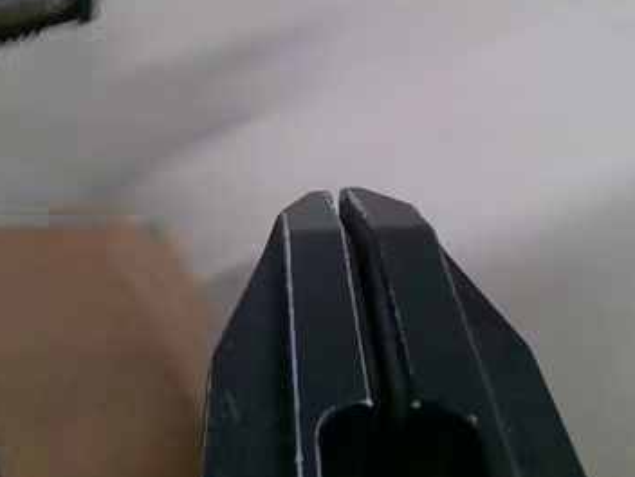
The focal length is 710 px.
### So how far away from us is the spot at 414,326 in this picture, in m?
0.068 metres

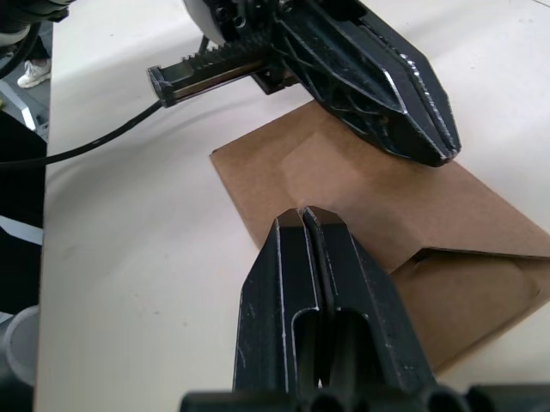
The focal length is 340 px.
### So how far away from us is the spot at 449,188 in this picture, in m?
0.102 metres

